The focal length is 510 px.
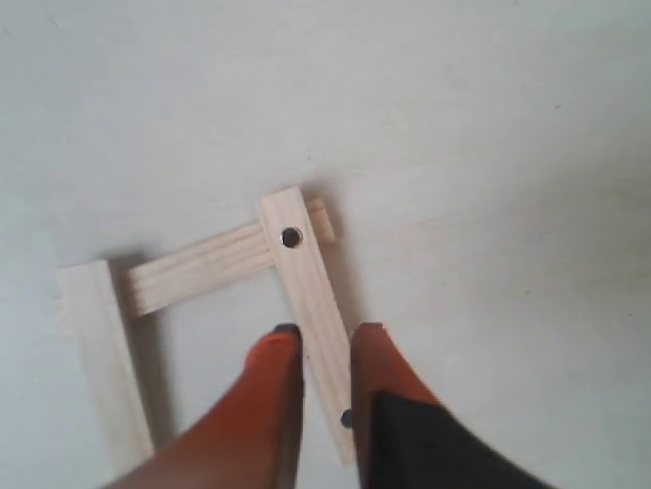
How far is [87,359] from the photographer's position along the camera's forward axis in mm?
189

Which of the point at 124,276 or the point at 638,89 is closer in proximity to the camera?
the point at 124,276

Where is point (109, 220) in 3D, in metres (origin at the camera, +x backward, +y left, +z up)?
(-0.196, 0.082, 0.009)

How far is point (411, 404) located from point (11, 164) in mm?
178

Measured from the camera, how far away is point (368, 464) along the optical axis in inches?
3.70

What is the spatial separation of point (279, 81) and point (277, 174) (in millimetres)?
36

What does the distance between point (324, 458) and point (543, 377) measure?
9.5 centimetres

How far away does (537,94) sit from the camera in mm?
211

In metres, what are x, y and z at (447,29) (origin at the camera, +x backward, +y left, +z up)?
(-0.205, -0.049, 0.086)

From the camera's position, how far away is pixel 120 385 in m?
0.190

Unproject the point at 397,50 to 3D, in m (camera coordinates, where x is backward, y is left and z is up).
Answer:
(-0.204, -0.029, 0.077)

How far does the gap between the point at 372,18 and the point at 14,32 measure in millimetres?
135

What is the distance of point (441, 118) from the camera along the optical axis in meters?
0.207

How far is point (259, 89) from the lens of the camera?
0.652 ft

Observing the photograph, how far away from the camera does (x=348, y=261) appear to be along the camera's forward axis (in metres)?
0.205

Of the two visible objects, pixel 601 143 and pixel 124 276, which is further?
pixel 601 143

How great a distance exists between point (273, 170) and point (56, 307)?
0.096m

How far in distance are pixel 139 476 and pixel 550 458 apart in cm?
20.1

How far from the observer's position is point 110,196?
195 millimetres

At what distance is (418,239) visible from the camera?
208 millimetres

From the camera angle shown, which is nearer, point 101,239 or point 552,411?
point 101,239
